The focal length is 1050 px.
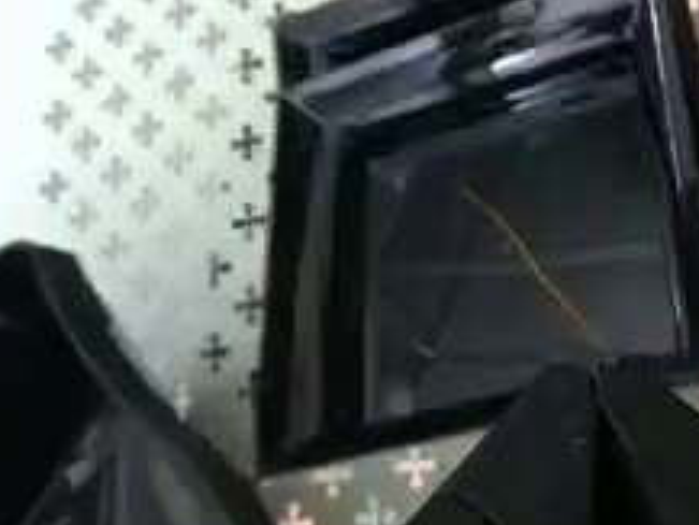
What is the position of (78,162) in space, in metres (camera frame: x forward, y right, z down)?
(0.235, -0.057, -0.022)

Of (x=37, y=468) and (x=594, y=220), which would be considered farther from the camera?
(x=37, y=468)

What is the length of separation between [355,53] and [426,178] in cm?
2.5

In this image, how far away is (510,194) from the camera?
0.518 feet

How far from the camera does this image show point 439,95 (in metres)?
0.167

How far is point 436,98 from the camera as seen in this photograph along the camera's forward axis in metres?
0.167

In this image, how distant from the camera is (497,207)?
0.158m

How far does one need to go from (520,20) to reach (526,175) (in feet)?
0.081

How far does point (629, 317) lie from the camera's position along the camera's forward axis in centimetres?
14.0

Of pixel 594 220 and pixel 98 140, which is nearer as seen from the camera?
pixel 594 220

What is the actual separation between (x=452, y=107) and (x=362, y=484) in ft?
0.220

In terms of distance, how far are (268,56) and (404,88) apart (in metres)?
0.053

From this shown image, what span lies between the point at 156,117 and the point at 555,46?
0.329 ft

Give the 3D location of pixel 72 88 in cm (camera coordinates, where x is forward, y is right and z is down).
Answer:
(24.0, -6.0, -3.9)

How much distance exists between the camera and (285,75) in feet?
0.590

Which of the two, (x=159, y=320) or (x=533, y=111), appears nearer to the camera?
(x=533, y=111)

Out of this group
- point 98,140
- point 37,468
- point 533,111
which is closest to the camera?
point 533,111

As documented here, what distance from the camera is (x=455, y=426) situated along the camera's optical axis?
0.492ft

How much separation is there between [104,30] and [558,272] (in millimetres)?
134

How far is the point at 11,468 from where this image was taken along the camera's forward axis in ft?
0.650

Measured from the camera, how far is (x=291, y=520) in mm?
188

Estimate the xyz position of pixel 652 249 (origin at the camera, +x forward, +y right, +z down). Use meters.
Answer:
(0.141, 0.042, -0.002)

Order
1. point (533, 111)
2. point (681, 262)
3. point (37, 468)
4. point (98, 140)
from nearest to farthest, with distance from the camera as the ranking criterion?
point (681, 262) < point (533, 111) < point (37, 468) < point (98, 140)
